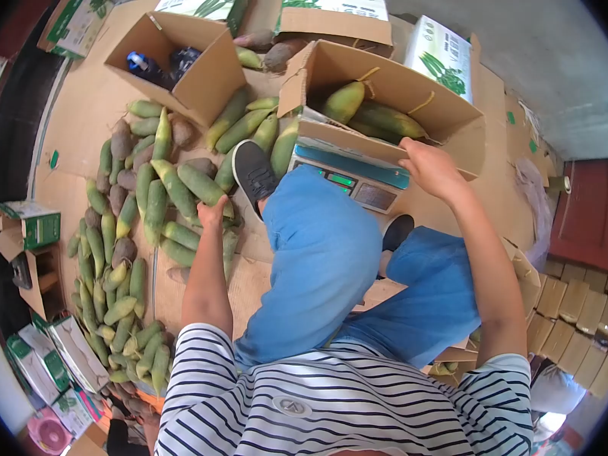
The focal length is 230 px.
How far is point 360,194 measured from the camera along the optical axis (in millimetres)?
659

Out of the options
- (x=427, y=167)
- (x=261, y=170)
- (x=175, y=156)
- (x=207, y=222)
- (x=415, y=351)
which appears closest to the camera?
(x=427, y=167)

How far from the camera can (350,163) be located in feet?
1.918

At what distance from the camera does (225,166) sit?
605 millimetres

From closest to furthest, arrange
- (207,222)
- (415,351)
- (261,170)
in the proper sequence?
1. (415,351)
2. (207,222)
3. (261,170)

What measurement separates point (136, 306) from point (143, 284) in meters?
0.095

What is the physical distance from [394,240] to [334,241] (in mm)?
481

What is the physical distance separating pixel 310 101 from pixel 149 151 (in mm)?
525

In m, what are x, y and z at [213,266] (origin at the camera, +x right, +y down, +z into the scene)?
(-0.163, 0.070, 0.397)

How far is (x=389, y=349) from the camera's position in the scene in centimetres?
38.7

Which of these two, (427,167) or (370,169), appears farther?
(370,169)

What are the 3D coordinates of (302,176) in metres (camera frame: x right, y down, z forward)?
(-0.003, -0.096, 0.427)

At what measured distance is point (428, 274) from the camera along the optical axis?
16.02 inches

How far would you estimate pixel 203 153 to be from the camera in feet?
2.190

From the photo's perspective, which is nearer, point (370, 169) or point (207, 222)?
point (207, 222)

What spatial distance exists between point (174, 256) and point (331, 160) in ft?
1.773

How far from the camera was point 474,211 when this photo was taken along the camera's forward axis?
10.11 inches

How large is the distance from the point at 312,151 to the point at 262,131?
0.545 ft

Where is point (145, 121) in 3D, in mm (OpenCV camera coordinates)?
(-532, -355, 588)

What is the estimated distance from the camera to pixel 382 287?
2.455 ft

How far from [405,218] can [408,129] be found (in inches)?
11.66

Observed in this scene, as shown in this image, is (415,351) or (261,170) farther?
(261,170)

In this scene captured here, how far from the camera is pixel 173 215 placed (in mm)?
659
